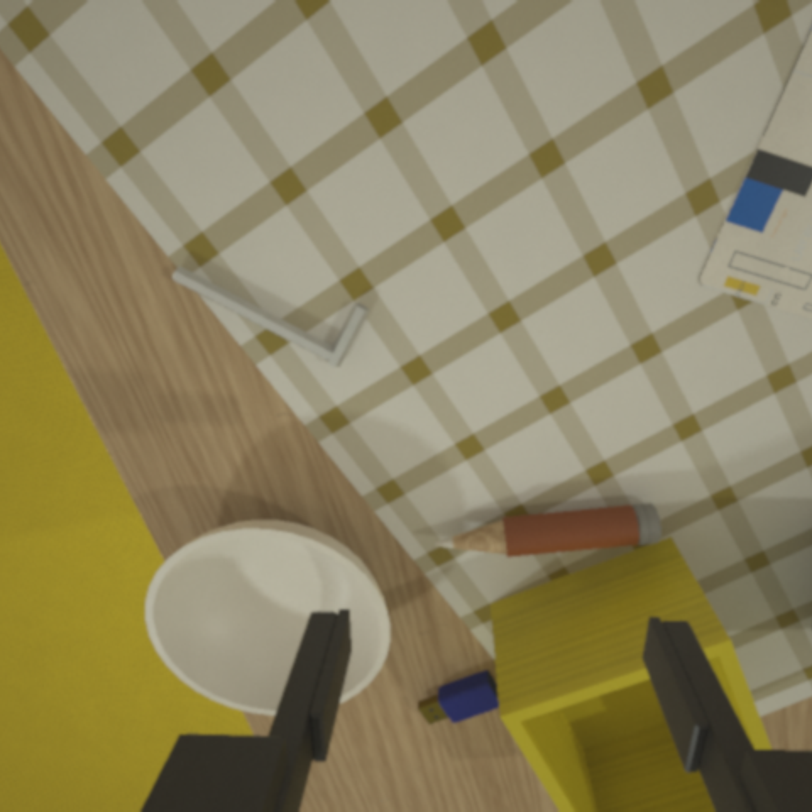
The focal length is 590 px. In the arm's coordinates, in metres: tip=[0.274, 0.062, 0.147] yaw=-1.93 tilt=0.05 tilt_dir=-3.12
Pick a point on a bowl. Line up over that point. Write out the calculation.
Bowl: pixel (261, 609)
Spot straight below the gripper: (476, 418)
Error right in the picture: about -0.091 m
Error up in the picture: about -0.092 m
Picture right, in the arm's axes = (cos(yaw), sin(yaw)) = (cos(-1.93), sin(-1.93)) = (-0.352, -0.936)
Picture up, in the arm's axes = (-sin(yaw), cos(yaw)) = (0.936, -0.352)
Move = error right * picture right + error up * picture up = -0.091 * (-0.352, -0.936) + (-0.092) * (0.936, -0.352) = (-0.054, 0.118) m
Goal = tip + move = (0.274, 0.062) + (-0.054, 0.118) = (0.220, 0.180) m
Distance to move = sqrt((-0.054)^2 + 0.118^2) = 0.130 m
Lined up before moving (within 0.02 m)? 0.130 >= 0.02, so no
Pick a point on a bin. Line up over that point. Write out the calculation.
Bin: pixel (599, 653)
Spot straight below the gripper: (476, 418)
Error right in the picture: about 0.045 m
Error up in the picture: about -0.072 m
Picture right, in the arm's axes = (cos(yaw), sin(yaw)) = (cos(-1.93), sin(-1.93)) = (-0.352, -0.936)
Picture up, in the arm's axes = (-sin(yaw), cos(yaw)) = (0.936, -0.352)
Move = error right * picture right + error up * picture up = 0.045 * (-0.352, -0.936) + (-0.072) * (0.936, -0.352) = (-0.083, -0.017) m
Goal = tip + move = (0.274, 0.062) + (-0.083, -0.017) = (0.191, 0.045) m
Distance to move = sqrt((-0.083)^2 + (-0.017)^2) = 0.085 m
Lined up before moving (within 0.02 m)? 0.085 >= 0.02, so no
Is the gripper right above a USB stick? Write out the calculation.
USB stick: pixel (462, 699)
Spot straight below the gripper: (476, 418)
Error right in the picture: about -0.002 m
Error up in the picture: about -0.137 m
Picture right, in the arm's axes = (cos(yaw), sin(yaw)) = (cos(-1.93), sin(-1.93)) = (-0.352, -0.936)
Picture up, in the arm's axes = (-sin(yaw), cos(yaw)) = (0.936, -0.352)
Move = error right * picture right + error up * picture up = -0.002 * (-0.352, -0.936) + (-0.137) * (0.936, -0.352) = (-0.128, 0.050) m
Goal = tip + move = (0.274, 0.062) + (-0.128, 0.050) = (0.146, 0.112) m
Distance to move = sqrt((-0.128)^2 + 0.050^2) = 0.137 m
Lined up (within 0.02 m)? 0.137 >= 0.02, so no
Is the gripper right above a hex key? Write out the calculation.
Hex key: pixel (278, 323)
Spot straight below the gripper: (476, 418)
Error right in the picture: about -0.070 m
Error up in the picture: about 0.037 m
Picture right, in the arm's axes = (cos(yaw), sin(yaw)) = (cos(-1.93), sin(-1.93)) = (-0.352, -0.936)
Picture up, in the arm's axes = (-sin(yaw), cos(yaw)) = (0.936, -0.352)
Move = error right * picture right + error up * picture up = -0.070 * (-0.352, -0.936) + 0.037 * (0.936, -0.352) = (0.059, 0.052) m
Goal = tip + move = (0.274, 0.062) + (0.059, 0.052) = (0.333, 0.114) m
Distance to move = sqrt(0.059^2 + 0.052^2) = 0.079 m
Lined up (within 0.02 m)? 0.079 >= 0.02, so no
